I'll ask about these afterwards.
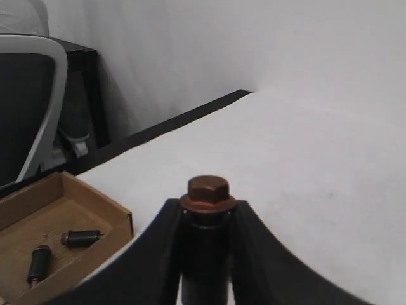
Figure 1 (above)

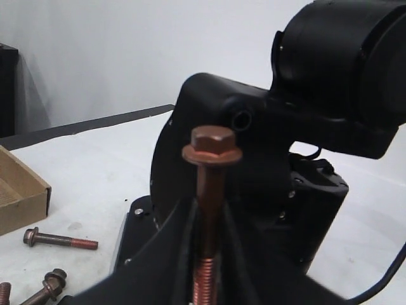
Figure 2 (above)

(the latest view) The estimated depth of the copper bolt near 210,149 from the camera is 0.099 m.
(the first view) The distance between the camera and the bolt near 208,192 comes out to 0.107 m.
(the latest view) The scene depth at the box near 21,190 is 0.407 m.
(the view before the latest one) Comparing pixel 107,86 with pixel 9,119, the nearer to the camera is pixel 9,119.
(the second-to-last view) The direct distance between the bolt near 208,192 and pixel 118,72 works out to 1.271 m.
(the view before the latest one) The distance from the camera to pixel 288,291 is 0.064 m.
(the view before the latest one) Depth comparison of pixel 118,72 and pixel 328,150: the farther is pixel 118,72.
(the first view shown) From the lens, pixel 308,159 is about 0.558 m away.
